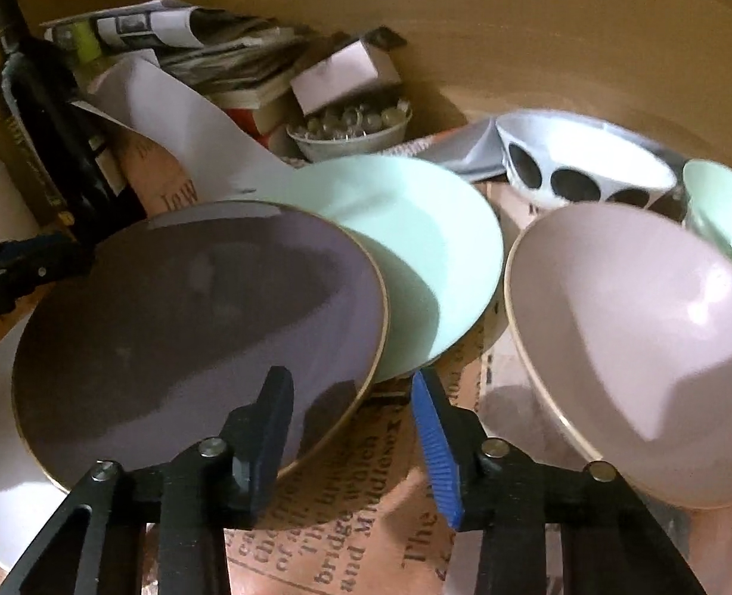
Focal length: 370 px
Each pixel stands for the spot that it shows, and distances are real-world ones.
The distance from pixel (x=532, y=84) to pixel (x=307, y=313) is 27.0 cm.
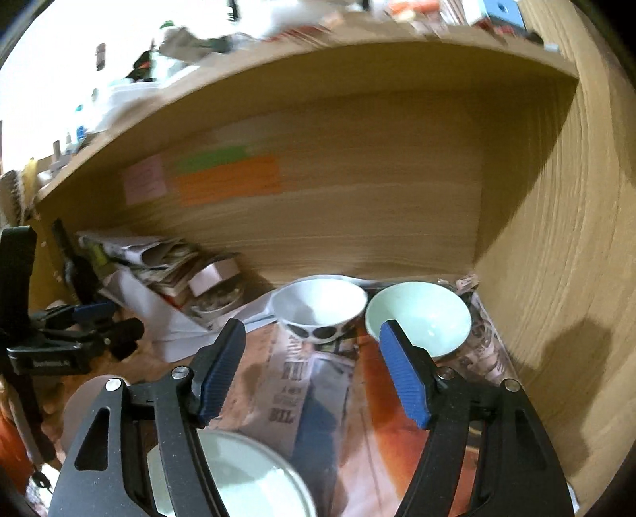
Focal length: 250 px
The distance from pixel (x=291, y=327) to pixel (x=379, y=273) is 17.7 cm.
